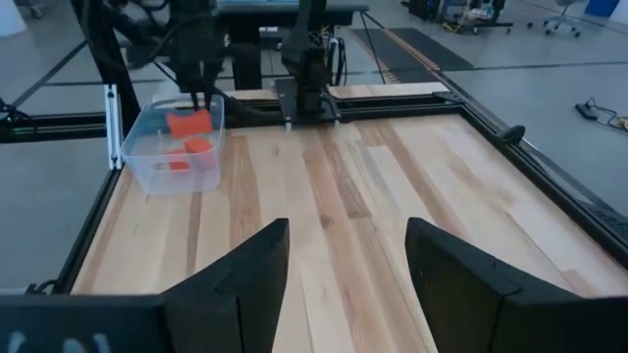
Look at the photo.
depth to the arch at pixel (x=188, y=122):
24.7 in
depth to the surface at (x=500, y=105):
121.5 in
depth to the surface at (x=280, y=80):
33.2 in
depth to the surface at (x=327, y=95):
30.5 in
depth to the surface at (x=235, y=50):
18.6 in
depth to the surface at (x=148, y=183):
20.5 in
